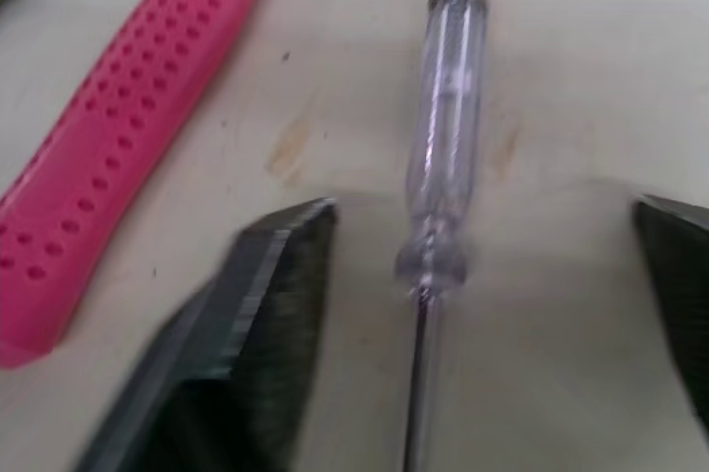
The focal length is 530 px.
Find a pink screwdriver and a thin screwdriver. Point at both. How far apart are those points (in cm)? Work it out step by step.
Pink screwdriver: at (62, 207), depth ≈ 9.8 cm
Thin screwdriver: at (429, 261), depth ≈ 8.8 cm
Difference in the image plane ≈ 7.0 cm
Depth difference = 9.8 - 8.8 = 1.0 cm
Straight-line distance = √(difference in the image plane² + depth difference²) = √(7.0² + 1.0²) = 7.1 cm
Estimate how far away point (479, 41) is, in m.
0.11
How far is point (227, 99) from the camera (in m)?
0.12
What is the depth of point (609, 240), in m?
0.10
